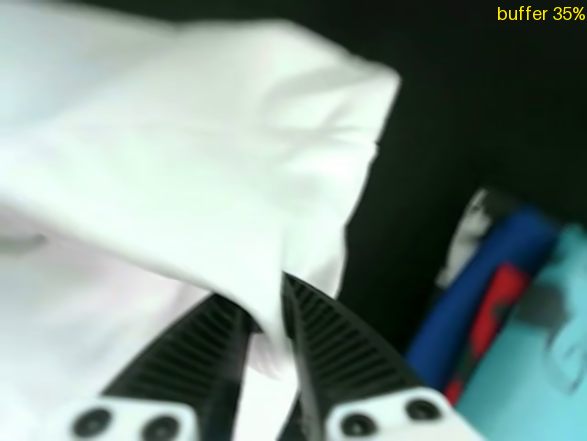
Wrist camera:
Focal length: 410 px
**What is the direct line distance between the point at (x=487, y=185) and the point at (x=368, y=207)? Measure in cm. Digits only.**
6.8

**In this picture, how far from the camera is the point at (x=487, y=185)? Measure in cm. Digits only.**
23.0

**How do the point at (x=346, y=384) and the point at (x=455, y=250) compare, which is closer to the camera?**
point at (x=346, y=384)

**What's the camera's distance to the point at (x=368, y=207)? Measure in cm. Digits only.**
22.0

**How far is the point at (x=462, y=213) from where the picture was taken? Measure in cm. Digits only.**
22.8

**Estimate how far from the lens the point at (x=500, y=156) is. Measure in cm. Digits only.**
23.0

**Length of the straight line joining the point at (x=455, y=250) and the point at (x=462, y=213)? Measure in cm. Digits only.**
2.1

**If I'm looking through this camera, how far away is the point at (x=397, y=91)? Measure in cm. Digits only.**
22.2

